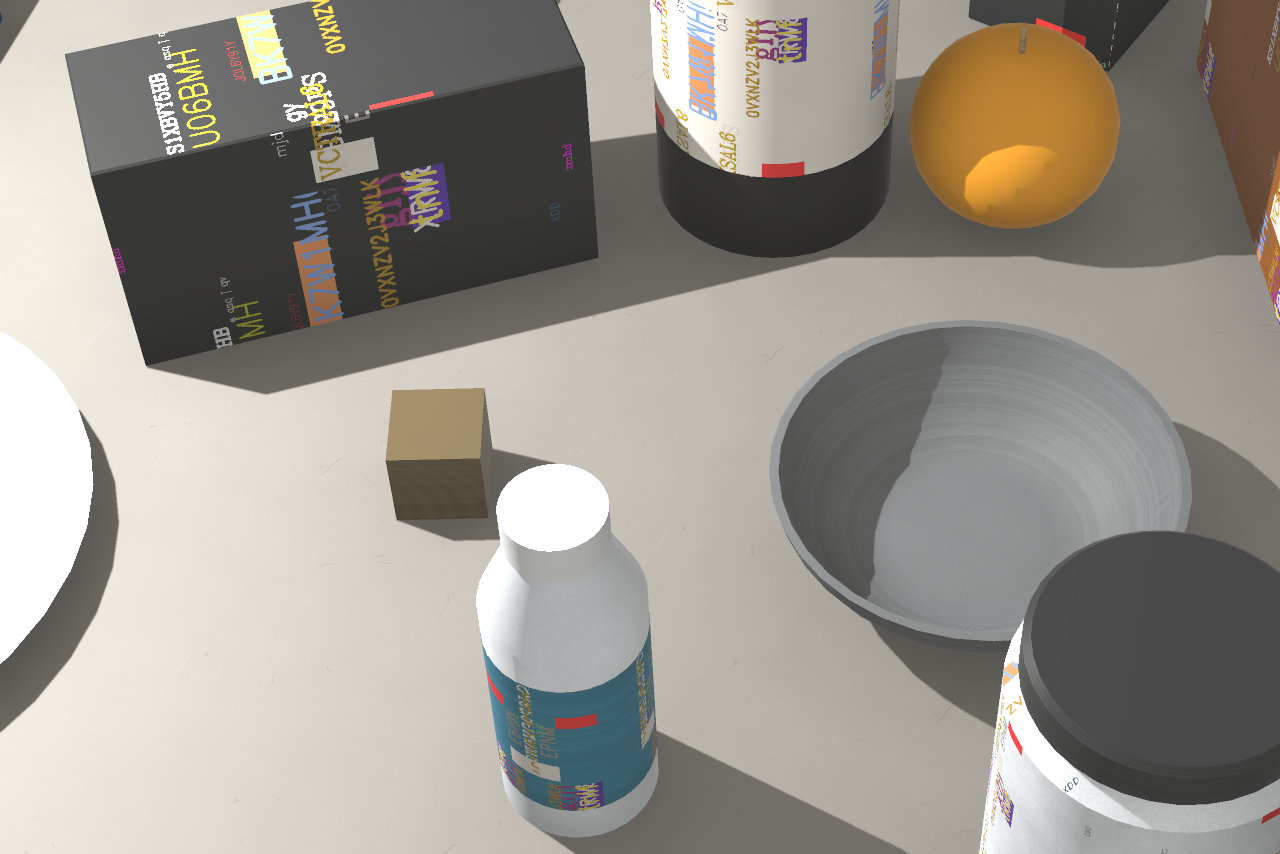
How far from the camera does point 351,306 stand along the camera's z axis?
2.766 feet

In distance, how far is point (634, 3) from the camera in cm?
96.1

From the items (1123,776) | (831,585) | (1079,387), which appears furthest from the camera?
(1079,387)

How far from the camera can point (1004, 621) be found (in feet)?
2.432

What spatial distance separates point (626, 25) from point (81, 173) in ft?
0.740

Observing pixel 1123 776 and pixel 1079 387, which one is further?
pixel 1079 387

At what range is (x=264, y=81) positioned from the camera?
79.3cm

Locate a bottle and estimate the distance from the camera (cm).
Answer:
(568, 657), 63.3 cm

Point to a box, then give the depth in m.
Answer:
(334, 162), 0.792 m

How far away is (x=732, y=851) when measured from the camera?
695 mm

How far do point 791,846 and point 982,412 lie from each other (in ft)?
0.576

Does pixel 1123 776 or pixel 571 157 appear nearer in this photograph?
pixel 1123 776

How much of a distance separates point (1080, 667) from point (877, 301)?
0.309m

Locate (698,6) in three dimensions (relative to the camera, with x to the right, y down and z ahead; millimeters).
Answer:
(20, -141, 784)

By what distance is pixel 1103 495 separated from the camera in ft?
2.515

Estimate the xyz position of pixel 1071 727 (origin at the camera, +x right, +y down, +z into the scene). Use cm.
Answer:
(10.0, 7.0, 54.2)

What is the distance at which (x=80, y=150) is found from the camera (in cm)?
91.4

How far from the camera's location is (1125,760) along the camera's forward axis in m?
0.536

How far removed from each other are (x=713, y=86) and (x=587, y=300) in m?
0.095
